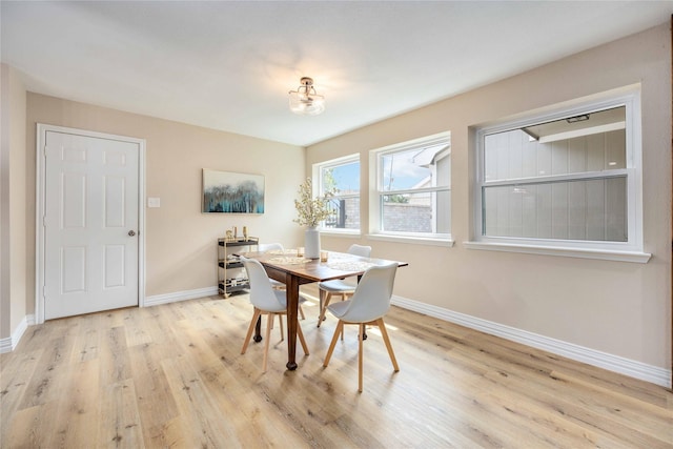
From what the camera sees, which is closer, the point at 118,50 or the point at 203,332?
the point at 118,50

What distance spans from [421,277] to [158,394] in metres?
2.68

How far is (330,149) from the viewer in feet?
15.3

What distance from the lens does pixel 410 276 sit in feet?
11.5

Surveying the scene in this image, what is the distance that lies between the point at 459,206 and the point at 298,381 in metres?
2.28

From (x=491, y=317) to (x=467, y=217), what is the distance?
1.00 m

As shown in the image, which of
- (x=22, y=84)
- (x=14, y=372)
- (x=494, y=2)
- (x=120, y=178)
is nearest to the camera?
(x=494, y=2)

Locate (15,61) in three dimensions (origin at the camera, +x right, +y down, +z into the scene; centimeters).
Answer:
(-265, -134, 236)

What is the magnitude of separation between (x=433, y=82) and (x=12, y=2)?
303 cm

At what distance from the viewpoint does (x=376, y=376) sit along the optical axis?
6.70ft

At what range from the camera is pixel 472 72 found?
8.25ft

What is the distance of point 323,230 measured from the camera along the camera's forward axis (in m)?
4.85

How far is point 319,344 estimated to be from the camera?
8.43 ft

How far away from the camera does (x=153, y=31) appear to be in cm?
196

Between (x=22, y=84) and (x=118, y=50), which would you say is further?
(x=22, y=84)

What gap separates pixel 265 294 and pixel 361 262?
0.85m

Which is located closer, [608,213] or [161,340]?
[608,213]

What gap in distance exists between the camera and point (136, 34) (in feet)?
6.54

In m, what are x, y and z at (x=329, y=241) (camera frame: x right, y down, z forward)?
(-0.11, 0.27, 4.66)

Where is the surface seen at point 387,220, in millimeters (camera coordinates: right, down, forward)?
(717, -59, 4020)

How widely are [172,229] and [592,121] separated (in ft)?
15.2

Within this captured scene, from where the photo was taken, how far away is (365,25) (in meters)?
1.91

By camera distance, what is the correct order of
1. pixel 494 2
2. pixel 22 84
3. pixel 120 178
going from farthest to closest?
1. pixel 120 178
2. pixel 22 84
3. pixel 494 2
